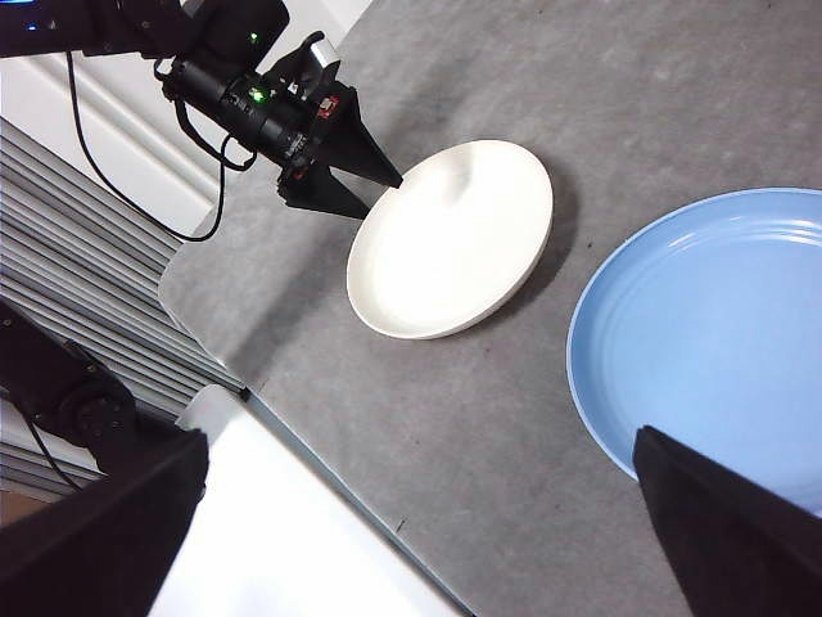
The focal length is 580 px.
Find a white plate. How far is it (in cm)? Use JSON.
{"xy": [452, 241], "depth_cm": 51.2}
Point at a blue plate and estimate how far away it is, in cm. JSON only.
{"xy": [695, 339], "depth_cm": 35.3}
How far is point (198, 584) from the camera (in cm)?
48.7
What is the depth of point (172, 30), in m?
0.389
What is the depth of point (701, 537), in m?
0.098
